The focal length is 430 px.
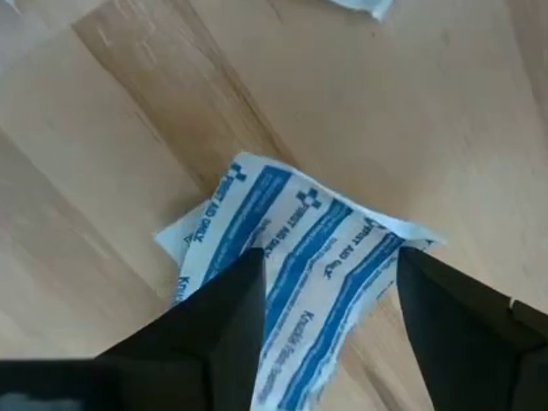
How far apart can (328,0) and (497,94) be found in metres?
0.044

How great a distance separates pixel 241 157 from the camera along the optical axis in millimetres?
99

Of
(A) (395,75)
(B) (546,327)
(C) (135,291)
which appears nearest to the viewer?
(B) (546,327)

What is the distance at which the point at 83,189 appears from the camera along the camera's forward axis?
10.8 centimetres

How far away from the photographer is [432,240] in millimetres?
111

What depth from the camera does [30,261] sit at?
0.392ft

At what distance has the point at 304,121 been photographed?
0.098 m

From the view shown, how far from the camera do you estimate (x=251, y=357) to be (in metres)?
0.089

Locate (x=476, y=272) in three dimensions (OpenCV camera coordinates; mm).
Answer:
(57, 19, 116)

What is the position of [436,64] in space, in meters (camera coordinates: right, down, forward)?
(0.036, -0.031, 0.091)

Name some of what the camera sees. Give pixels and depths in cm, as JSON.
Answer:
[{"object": "blue-striped packet", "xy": [292, 272], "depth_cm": 11.2}]

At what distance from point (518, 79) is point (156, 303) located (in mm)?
110

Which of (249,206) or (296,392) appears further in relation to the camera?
(296,392)

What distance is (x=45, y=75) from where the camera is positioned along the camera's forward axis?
3.74 inches

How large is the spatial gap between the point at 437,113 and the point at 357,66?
22 millimetres

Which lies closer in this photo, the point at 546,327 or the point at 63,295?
the point at 546,327

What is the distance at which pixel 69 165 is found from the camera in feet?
0.346

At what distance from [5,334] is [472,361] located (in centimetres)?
13.0
